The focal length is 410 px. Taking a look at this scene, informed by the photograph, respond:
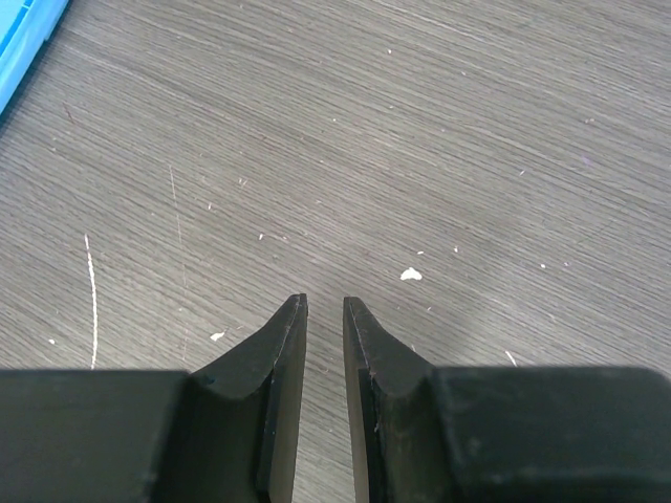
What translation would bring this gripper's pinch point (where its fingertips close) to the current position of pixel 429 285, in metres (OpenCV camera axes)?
(0.054, -0.003, 0.064)

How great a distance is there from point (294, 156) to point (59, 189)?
140mm

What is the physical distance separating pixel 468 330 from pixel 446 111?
12.1 cm

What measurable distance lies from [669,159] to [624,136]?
0.03 m

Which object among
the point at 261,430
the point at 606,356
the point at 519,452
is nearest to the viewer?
the point at 519,452

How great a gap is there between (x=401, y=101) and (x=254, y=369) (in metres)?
0.20

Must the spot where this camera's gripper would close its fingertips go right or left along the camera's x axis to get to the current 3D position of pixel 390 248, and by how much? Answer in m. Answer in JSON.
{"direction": "right", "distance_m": 0.034}

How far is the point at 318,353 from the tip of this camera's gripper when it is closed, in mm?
70

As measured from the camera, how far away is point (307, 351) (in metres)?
0.21

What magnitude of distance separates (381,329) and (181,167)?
0.18 metres

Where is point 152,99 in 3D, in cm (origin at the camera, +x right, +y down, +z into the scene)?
(-10.6, -9.4, 24.5)

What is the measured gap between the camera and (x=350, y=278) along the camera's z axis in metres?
0.22

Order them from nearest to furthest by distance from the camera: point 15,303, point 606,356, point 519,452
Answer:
point 519,452, point 606,356, point 15,303

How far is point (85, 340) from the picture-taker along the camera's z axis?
222mm

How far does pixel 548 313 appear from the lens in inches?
8.13

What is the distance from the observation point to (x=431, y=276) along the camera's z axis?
21.4 centimetres

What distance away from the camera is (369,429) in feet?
0.23

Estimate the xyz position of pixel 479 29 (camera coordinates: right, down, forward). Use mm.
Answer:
(87, -131, 237)

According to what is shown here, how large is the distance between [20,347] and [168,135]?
14.3 centimetres

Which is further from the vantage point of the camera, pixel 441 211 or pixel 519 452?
pixel 441 211

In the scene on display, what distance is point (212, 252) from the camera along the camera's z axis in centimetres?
22.5

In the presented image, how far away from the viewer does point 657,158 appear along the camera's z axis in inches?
8.50

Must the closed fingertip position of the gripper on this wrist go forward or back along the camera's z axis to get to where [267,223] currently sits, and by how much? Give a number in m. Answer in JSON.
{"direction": "forward", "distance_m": 0.076}

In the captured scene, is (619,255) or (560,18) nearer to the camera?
(619,255)

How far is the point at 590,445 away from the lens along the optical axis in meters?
0.03

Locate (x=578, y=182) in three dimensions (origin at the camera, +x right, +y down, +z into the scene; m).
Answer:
(0.132, -0.039, 0.217)

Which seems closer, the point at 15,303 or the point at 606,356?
the point at 606,356
